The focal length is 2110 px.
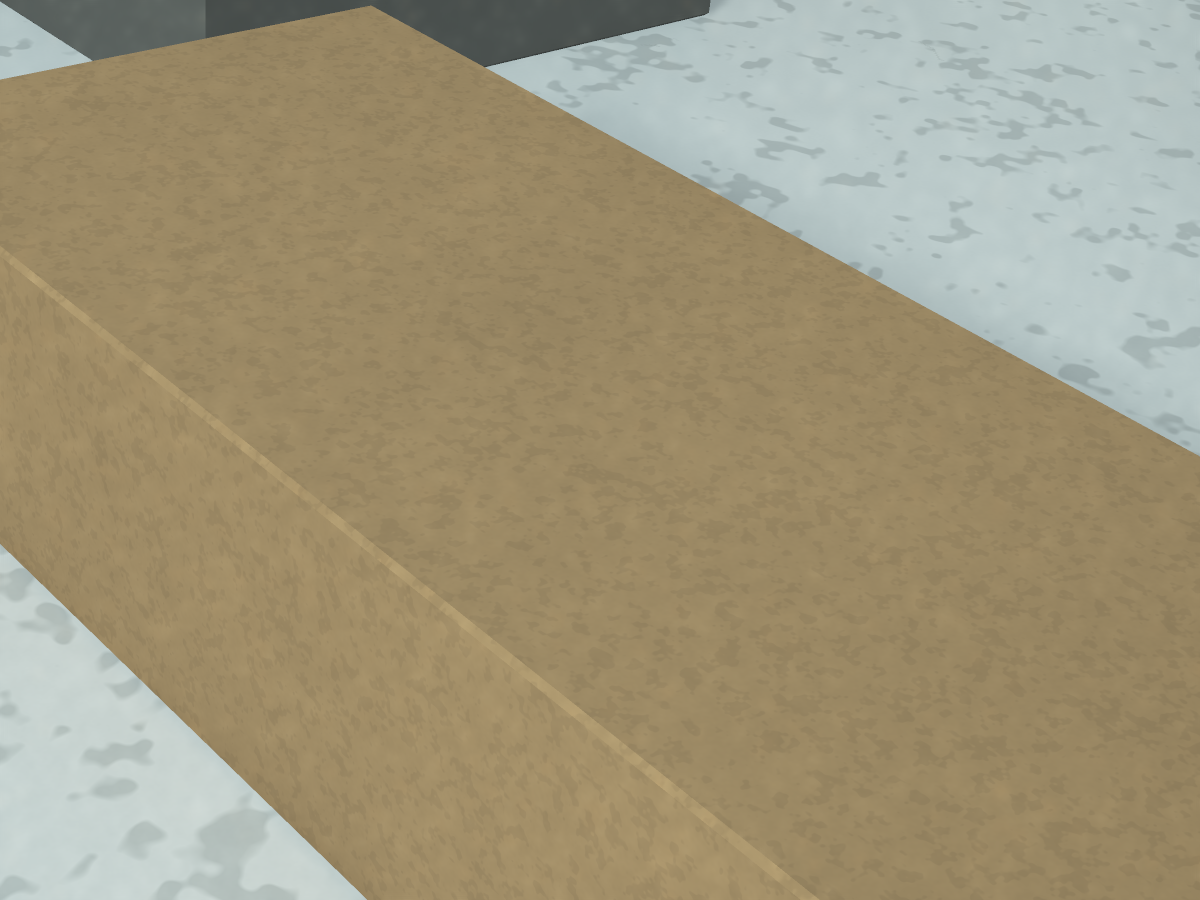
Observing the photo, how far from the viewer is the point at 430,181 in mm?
328

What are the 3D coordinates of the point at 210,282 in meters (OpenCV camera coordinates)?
(-0.054, -0.023, 0.293)

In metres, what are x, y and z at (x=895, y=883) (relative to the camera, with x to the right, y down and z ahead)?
(0.029, 0.042, 0.204)

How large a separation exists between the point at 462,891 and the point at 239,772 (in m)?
0.049

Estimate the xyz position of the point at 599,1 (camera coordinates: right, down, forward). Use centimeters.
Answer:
(0.0, -11.2, 52.6)

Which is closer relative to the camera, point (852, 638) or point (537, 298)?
point (852, 638)

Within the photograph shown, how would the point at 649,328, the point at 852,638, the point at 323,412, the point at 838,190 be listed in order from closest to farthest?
the point at 852,638 < the point at 323,412 < the point at 649,328 < the point at 838,190

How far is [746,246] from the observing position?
0.319 m

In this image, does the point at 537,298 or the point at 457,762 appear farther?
the point at 537,298

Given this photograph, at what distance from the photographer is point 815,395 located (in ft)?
0.929

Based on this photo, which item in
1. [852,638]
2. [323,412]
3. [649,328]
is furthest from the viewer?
[649,328]

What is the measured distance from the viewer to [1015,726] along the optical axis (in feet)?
0.744

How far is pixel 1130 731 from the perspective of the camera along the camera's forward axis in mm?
228

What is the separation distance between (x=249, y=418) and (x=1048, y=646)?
10.1 cm

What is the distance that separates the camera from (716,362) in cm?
28.8

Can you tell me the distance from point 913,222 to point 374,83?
0.485ft

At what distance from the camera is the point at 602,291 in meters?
0.302

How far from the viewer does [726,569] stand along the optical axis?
0.808 ft

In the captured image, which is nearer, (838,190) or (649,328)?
(649,328)

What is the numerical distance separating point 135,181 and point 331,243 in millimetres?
34

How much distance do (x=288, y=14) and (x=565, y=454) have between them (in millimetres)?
229

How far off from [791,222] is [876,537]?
208 mm

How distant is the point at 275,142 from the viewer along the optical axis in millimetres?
334
